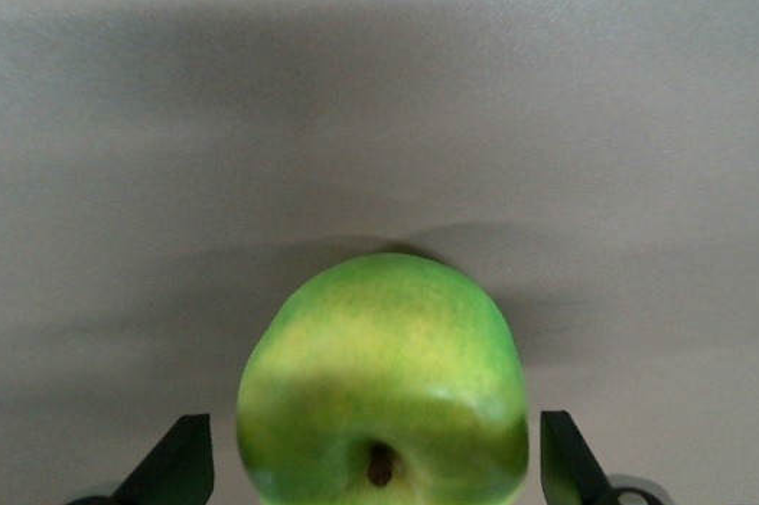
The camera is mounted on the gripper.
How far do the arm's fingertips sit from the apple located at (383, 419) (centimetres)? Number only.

4.3

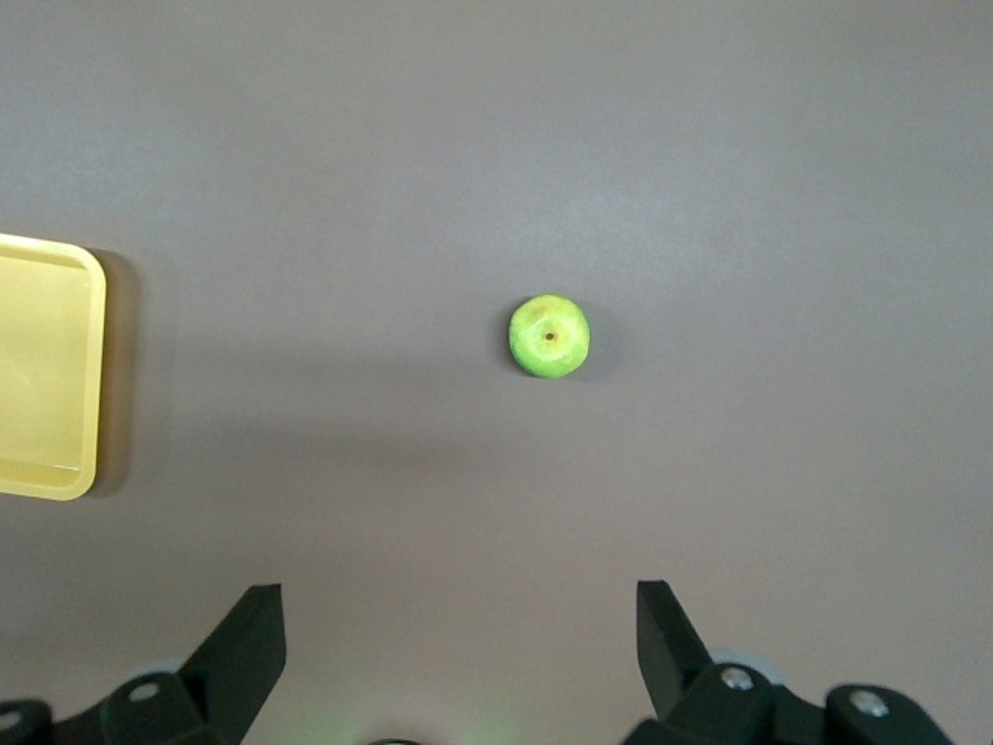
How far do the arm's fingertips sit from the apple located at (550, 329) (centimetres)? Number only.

40.8

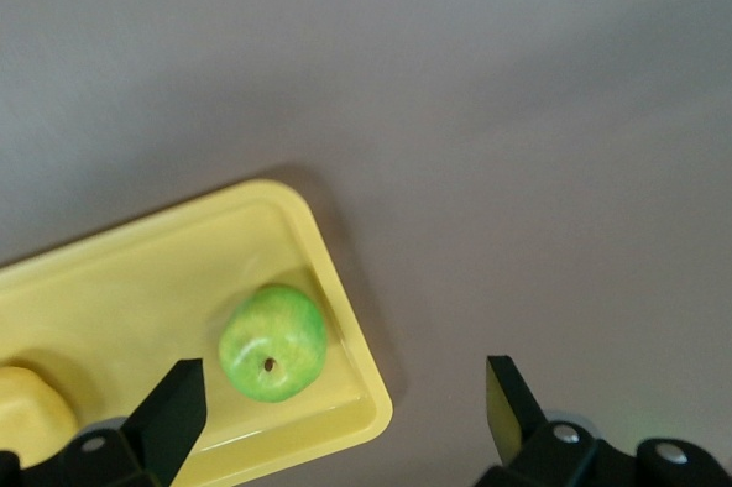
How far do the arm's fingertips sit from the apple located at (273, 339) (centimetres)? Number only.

18.5

